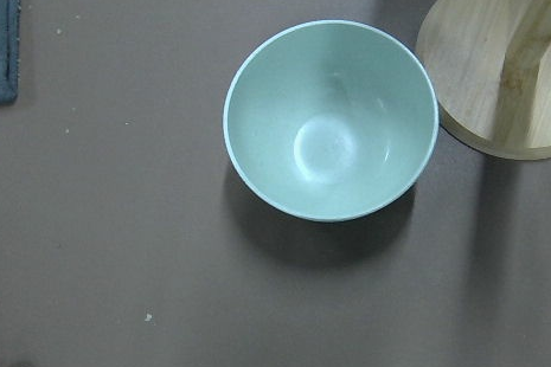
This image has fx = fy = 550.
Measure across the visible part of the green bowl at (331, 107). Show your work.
True size: about 13.2 cm
Edges: (223, 120), (437, 120)
Size in the image = 437 - 223 = 214 px
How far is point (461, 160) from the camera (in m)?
0.39
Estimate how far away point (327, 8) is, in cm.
41.7
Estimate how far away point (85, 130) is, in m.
0.41
